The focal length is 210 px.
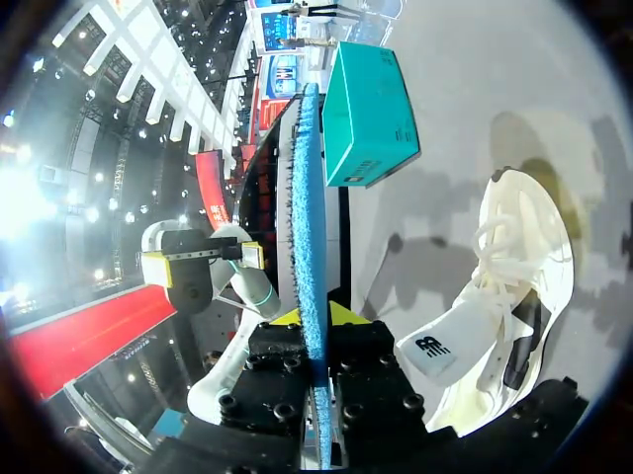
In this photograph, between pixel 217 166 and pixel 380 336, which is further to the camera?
pixel 217 166

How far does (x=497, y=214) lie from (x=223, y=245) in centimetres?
30.6

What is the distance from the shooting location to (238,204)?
8.464ft

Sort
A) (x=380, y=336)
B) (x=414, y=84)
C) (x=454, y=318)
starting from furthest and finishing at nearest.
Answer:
(x=414, y=84) > (x=454, y=318) > (x=380, y=336)

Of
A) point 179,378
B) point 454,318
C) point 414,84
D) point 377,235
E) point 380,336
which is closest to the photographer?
point 380,336

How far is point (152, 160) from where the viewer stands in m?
4.422

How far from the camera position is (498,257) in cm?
12.5

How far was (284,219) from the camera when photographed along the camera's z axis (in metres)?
2.611

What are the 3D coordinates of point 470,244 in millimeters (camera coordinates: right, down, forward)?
(213, 24, 245)

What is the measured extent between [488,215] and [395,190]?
34.8 centimetres

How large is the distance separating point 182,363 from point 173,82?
30.584ft

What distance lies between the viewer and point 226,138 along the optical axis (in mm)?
6410

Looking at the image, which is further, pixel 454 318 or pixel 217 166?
pixel 217 166

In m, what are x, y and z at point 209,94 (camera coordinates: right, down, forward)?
(-4.198, -4.995, 5.860)

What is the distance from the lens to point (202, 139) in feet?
19.706

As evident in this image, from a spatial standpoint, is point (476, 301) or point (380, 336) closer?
point (380, 336)

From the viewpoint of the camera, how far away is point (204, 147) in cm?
614.7

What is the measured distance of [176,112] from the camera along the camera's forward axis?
16.280 ft

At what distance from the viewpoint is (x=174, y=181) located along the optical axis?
5325mm

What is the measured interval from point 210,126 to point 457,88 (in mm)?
7964

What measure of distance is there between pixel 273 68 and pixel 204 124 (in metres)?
3.160

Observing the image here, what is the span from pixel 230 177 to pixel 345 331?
7019 mm

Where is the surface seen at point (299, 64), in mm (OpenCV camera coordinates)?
(-762, -5610, 5599)
